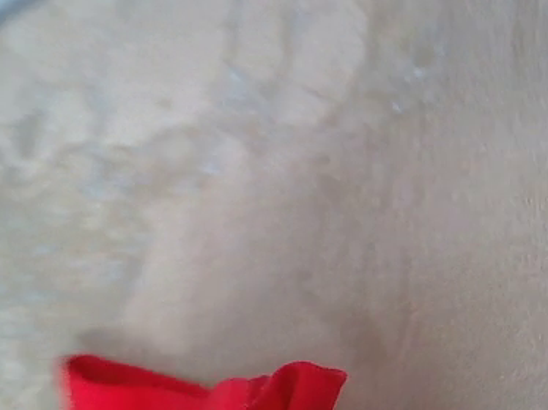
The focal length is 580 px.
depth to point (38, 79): 22.0 cm
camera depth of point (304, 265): 17.1 cm
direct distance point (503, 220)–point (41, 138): 16.5 cm
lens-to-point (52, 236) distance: 21.8 cm
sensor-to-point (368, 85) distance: 16.2 cm
